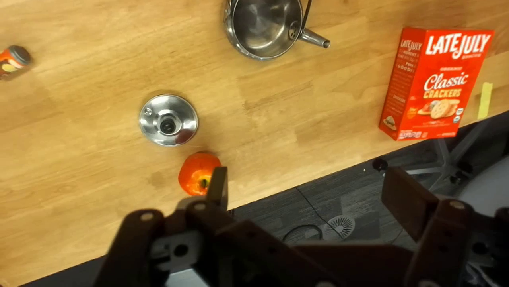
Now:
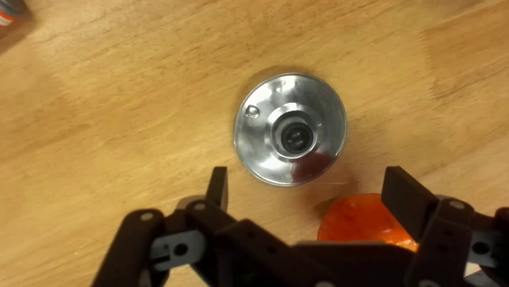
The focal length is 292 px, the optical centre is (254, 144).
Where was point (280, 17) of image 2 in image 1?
[162, 67]
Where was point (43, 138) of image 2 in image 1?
[39, 116]
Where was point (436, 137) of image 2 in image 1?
[247, 127]
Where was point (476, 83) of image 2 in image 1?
[267, 103]
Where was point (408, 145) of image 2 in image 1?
[233, 130]
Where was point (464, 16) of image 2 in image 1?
[258, 72]
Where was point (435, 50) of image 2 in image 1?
[244, 87]
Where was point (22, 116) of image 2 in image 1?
[28, 106]
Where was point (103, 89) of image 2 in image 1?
[70, 95]
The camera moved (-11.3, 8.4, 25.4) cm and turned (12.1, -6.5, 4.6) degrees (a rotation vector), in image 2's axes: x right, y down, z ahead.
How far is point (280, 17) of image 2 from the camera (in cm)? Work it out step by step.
Same point in image 1: (162, 67)
Lens distortion: small
Without the rotation = (162, 67) rotated by (-12.1, 6.5, -4.6) degrees = (196, 137)
Shift in y = 137 - 17 = 120 px
Pixels from centre = 137 - 144 = -7 px
Depth = (focal length * move down - pixels from centre * move ahead) / shift = (292 * 8.4 - (-7) * 25.4) / 120 = (2452.8 - (-177.8)) / 120 = 2630.6 / 120 = 21.9 cm
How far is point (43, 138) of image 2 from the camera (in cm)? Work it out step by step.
Same point in image 1: (39, 116)
Lens distortion: small
Without the rotation = (39, 116) rotated by (-12.1, 6.5, -4.6) degrees = (86, 193)
Shift in y = 193 - 138 = 55 px
Pixels from centre = 193 - 144 = 49 px
Depth = (focal length * move down - pixels from centre * move ahead) / shift = (292 * 8.4 - 49 * 25.4) / 55 = (2452.8 - 1244.6) / 55 = 1208.2 / 55 = 22.0 cm
